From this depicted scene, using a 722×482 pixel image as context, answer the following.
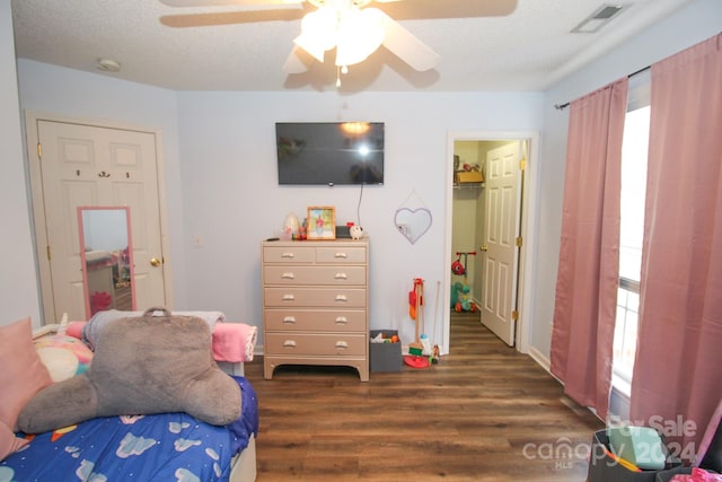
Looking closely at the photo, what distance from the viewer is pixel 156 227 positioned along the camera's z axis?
282cm

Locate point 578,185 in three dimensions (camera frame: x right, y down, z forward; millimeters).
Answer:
(1536, -391, 2275)

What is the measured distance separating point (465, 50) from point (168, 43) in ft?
6.18

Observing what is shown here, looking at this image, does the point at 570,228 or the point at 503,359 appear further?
the point at 503,359

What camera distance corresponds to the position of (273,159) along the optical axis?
2920 mm

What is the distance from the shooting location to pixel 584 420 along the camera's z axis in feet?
7.07

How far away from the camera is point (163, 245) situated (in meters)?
2.86

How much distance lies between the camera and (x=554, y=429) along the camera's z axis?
2066 mm

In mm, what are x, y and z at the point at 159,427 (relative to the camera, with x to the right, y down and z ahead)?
(-825, 762, 1317)

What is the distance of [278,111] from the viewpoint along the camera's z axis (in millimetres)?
2877

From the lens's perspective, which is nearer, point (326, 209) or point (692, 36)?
point (692, 36)

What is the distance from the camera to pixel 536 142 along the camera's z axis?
2883 millimetres

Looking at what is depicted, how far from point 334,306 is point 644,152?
2296 millimetres

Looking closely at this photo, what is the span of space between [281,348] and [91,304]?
1525 millimetres

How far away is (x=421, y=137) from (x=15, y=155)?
2.66 meters

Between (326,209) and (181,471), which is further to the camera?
(326,209)

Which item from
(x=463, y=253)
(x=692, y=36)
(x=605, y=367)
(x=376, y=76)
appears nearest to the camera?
(x=692, y=36)

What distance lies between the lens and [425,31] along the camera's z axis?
1867 millimetres

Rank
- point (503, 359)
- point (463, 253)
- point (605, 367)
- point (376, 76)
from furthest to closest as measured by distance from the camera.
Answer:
point (463, 253), point (503, 359), point (376, 76), point (605, 367)

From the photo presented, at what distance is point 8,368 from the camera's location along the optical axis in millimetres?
1276

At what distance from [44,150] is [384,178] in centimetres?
254

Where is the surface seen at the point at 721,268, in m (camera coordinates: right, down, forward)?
(1.52, 0.11, 1.36)

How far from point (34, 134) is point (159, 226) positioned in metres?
0.99
